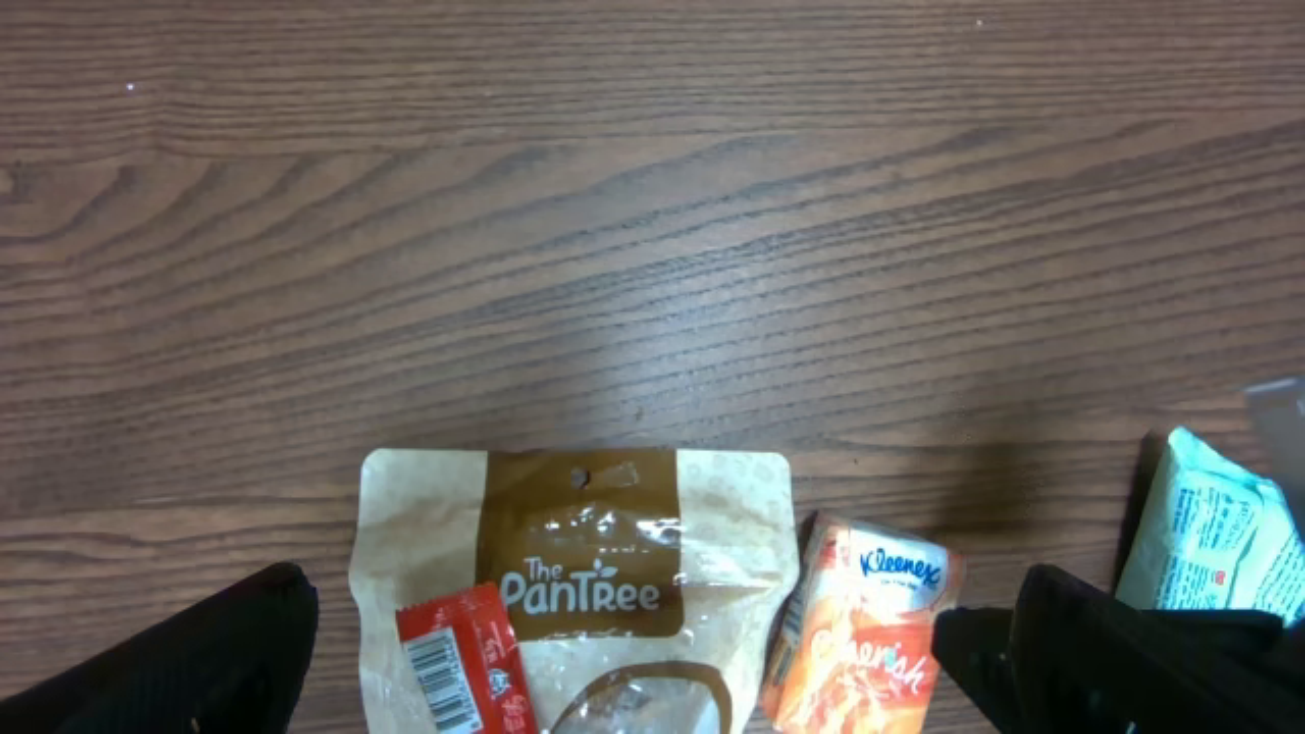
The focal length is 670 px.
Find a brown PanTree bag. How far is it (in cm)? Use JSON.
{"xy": [578, 561], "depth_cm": 22.5}
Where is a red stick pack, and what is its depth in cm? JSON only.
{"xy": [467, 657], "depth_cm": 20.4}
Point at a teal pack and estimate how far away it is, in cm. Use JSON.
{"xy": [1224, 541], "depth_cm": 24.3}
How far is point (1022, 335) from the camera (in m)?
0.265
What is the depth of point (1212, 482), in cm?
24.6
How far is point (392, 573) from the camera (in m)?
0.220
